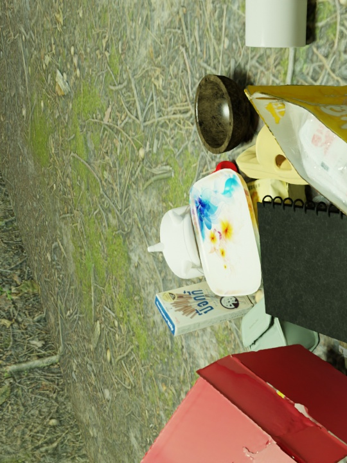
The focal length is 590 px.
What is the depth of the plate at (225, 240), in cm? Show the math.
Edges: (212, 173), (239, 296)
Actual size ≈ 19.2 cm
Size in the image = √((239 − 212)² + (296 − 173)²) = 126 px
Depth = focal length × actual size ÷ size in the image = 590 × 19.2 ÷ 126 = 89.9 cm
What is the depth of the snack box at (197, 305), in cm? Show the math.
Edges: (165, 322), (248, 297)
Actual size ≈ 15.0 cm
Size in the image = √((248 − 165)² + (322 − 297)²) = 87 px
Depth = focal length × actual size ÷ size in the image = 590 × 15.0 ÷ 87 = 101.7 cm
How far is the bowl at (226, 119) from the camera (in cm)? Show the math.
Edges: (218, 75), (218, 154)
Actual size ≈ 12.4 cm
Size in the image = 154 − 75 = 79 px
Depth = focal length × actual size ÷ size in the image = 590 × 12.4 ÷ 79 = 92.6 cm
